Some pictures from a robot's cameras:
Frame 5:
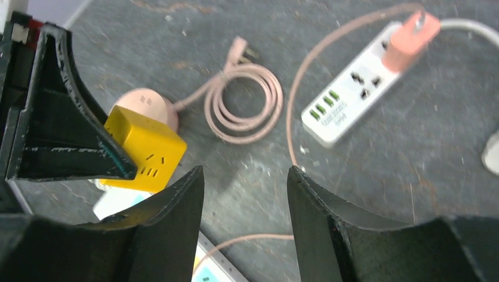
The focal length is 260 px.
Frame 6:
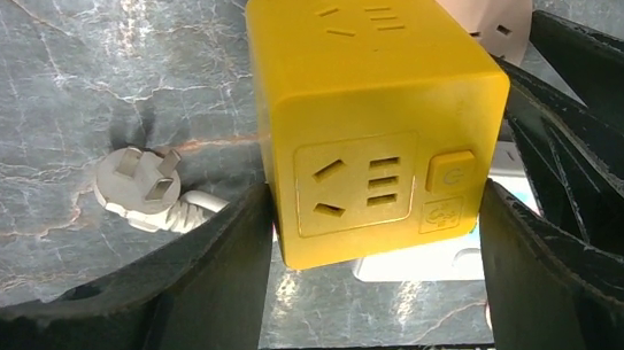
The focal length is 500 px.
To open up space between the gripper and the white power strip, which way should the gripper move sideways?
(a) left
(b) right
(a) left
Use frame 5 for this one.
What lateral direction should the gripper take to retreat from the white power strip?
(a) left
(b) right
(a) left
